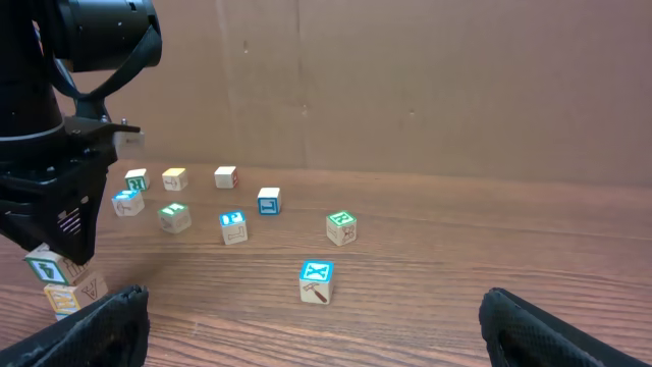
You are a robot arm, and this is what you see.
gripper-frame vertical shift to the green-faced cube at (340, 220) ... down: 5.8 inches
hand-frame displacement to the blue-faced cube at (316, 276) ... left: 0.3 inches; down: 5.8 inches; forward: 7.3 inches
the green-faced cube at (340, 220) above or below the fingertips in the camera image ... above
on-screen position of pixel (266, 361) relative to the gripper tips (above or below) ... below
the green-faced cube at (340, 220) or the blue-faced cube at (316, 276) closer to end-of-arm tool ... the blue-faced cube
